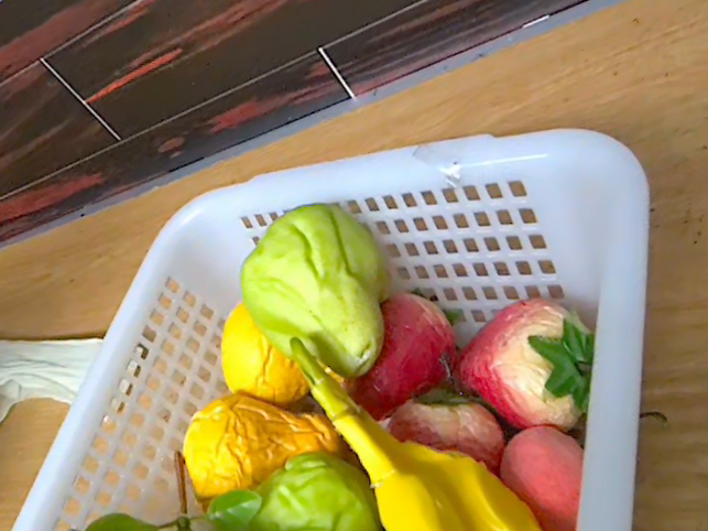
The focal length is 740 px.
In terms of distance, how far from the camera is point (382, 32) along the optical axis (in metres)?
0.579

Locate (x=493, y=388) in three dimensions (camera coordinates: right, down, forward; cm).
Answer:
(5.5, 4.7, 33.9)

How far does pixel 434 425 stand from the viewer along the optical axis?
1.107 ft

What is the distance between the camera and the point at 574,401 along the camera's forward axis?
330 millimetres

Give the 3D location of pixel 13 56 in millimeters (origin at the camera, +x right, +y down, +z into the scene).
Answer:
(-308, -178, 611)

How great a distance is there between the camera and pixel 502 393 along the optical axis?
337 millimetres

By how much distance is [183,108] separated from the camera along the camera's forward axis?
0.651m

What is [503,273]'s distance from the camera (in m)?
0.376

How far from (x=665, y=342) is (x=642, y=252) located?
111 mm

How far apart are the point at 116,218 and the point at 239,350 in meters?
0.335

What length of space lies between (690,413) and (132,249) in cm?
44.3

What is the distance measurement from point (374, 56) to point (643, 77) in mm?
203

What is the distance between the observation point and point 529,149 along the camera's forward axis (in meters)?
0.327

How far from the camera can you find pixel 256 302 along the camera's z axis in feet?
1.197

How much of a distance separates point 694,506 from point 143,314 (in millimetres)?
268

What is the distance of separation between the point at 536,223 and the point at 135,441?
229 mm

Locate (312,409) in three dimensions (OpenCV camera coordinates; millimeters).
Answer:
(-27, 74, 427)

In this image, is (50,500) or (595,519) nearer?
(595,519)

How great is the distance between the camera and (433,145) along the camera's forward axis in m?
0.355
